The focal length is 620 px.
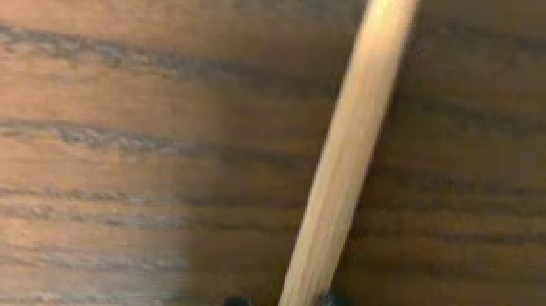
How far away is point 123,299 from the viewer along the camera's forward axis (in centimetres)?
10.4

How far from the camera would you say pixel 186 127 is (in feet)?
0.339

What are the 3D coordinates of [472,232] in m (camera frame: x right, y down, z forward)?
(0.031, 0.012, 0.097)

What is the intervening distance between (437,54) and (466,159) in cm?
1.7

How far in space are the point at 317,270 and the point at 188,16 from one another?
0.153ft

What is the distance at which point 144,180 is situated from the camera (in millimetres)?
104

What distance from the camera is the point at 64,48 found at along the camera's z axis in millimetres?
107

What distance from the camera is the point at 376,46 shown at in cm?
9.7

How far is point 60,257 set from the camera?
10.6cm

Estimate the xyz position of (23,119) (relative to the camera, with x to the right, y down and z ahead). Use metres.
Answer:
(-0.043, -0.006, 0.108)

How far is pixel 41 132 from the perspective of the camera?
10.7cm

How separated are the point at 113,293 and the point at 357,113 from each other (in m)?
0.050

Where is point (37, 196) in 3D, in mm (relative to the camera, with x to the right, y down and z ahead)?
(-40, 7, 107)

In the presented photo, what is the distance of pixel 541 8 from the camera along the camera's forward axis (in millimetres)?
96

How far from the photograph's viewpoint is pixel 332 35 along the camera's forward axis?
3.95 inches

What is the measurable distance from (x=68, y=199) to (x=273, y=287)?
3.7cm
